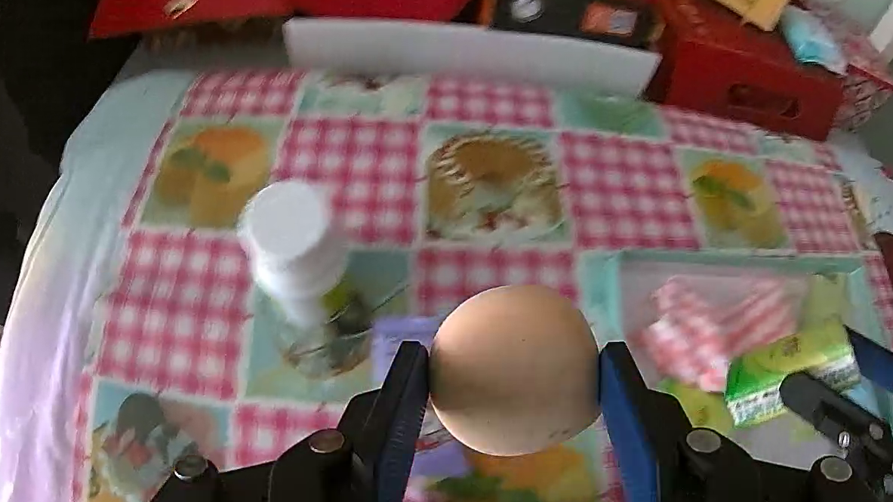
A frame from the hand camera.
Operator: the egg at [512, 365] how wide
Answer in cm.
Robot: I'd say 4.3 cm.
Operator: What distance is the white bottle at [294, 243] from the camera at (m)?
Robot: Around 0.226 m.
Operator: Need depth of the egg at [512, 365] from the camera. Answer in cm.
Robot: 11.0 cm from the camera.
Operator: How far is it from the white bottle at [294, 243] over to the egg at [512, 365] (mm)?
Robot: Roughly 165 mm.
